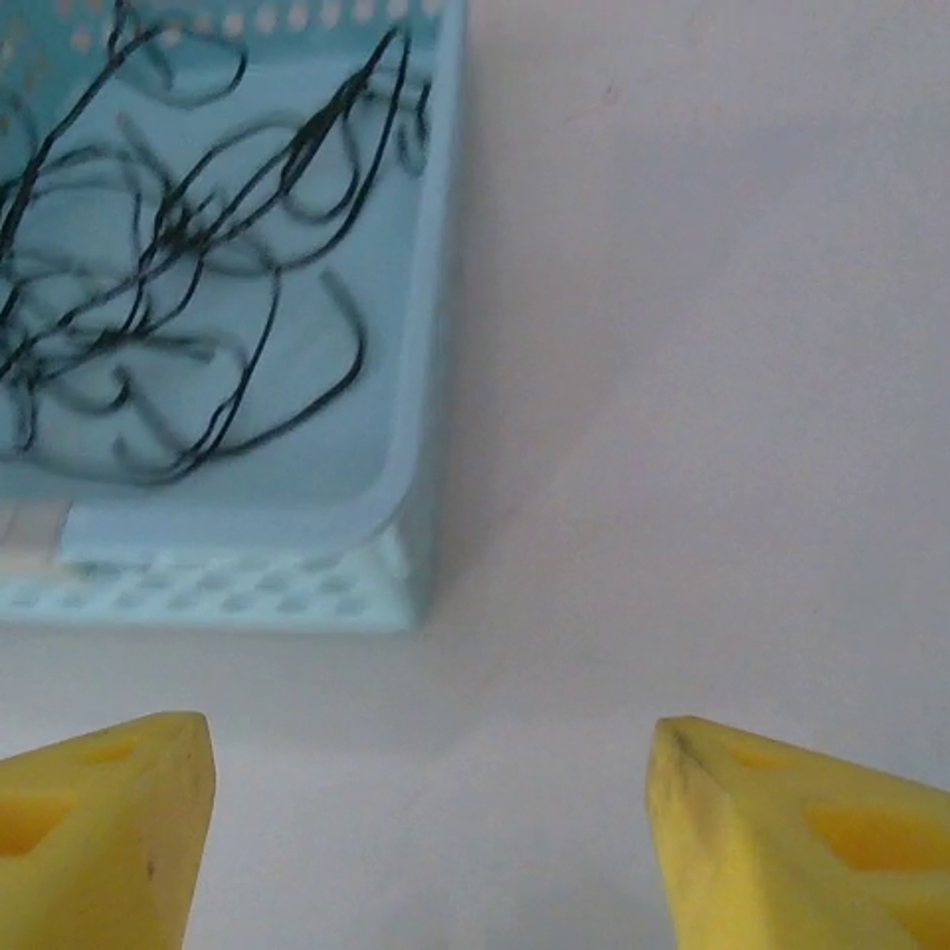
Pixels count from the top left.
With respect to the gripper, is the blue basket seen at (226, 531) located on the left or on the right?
The blue basket seen at (226, 531) lies to the gripper's left.

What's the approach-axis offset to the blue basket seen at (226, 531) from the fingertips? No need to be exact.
The blue basket seen at (226, 531) lies ahead of the gripper tips, along the gripper axis, by 5 centimetres.

